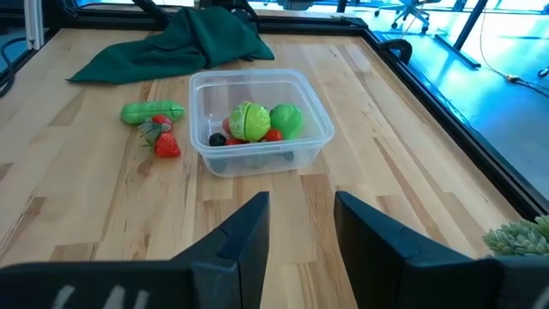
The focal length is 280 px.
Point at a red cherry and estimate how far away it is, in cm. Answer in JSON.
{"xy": [226, 121], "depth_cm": 40.4}
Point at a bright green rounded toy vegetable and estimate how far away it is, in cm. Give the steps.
Pixel: (249, 118)
Opposite edges: (229, 121), (269, 121)
Size in pixels = 269 - 229 = 40 px
True size ≈ 5.3 cm
Distance = focal length · true size / size in pixels = 280 · 5.3 / 40 = 37.1 cm
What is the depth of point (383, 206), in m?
0.342
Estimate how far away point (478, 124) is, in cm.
202.1
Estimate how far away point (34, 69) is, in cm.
48.8
